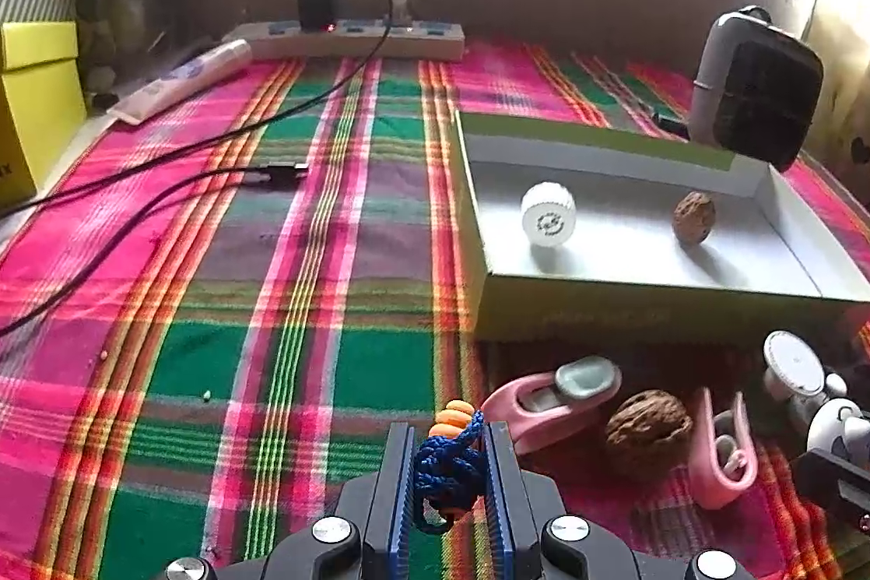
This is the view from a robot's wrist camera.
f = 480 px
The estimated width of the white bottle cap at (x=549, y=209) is 26 millimeters.
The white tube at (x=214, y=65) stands 27 millimeters high.
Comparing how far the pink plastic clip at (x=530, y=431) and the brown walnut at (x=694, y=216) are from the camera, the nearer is the pink plastic clip.
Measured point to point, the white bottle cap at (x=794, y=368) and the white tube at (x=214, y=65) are 463 millimeters apart.
